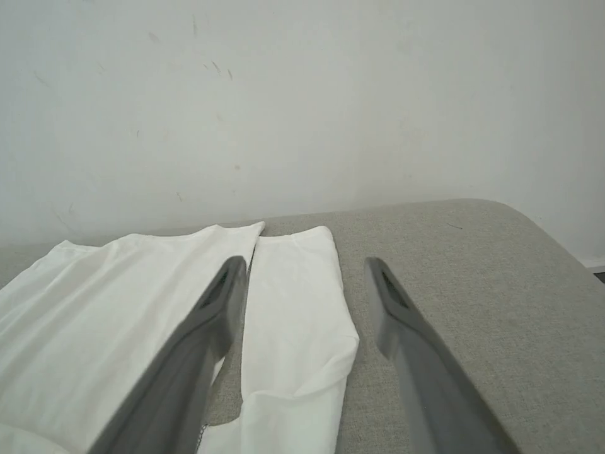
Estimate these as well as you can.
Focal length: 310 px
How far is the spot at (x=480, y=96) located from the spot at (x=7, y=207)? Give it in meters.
That's roughly 0.901 meters.

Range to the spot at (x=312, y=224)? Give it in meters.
Close to 0.460 meters.

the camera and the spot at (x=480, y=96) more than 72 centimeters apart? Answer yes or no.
No.

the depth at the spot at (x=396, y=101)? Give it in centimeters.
Roughly 49.3 centimeters from the viewpoint.

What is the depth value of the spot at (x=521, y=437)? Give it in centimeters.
Around 20.2 centimeters.

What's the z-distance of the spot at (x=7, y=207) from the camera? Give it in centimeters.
61.0 centimeters from the camera.

